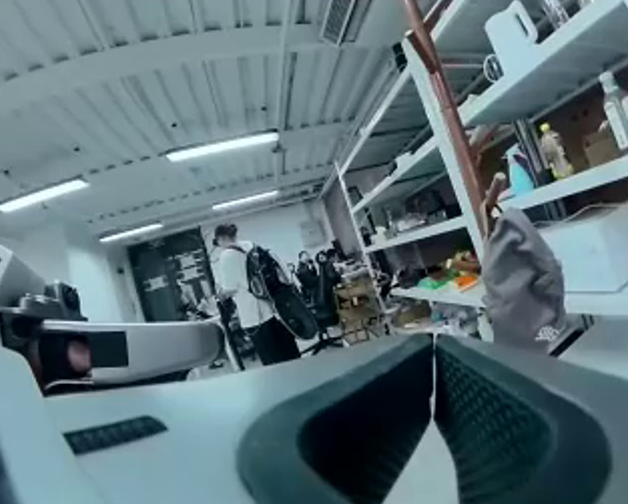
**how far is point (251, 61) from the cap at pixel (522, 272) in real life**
Around 291 cm.

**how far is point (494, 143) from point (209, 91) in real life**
Around 270 cm.

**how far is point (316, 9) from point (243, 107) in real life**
Around 156 cm.

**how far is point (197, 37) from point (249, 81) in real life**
Around 84 cm.

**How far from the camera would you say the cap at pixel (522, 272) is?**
Estimated at 36 cm.

